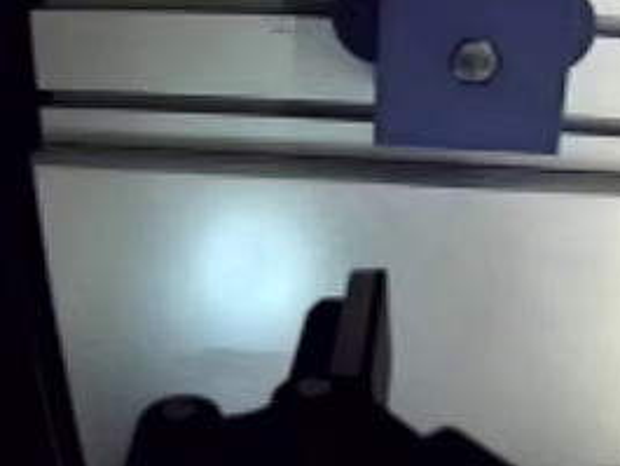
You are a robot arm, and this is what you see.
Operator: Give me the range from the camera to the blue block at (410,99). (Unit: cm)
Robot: 34.3
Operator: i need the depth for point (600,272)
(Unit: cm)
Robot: 44.0
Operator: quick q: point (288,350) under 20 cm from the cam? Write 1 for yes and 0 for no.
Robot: 0
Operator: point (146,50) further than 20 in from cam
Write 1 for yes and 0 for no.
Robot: 0
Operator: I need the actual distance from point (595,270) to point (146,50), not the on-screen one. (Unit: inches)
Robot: 9.7
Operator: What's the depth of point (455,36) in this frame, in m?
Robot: 0.330
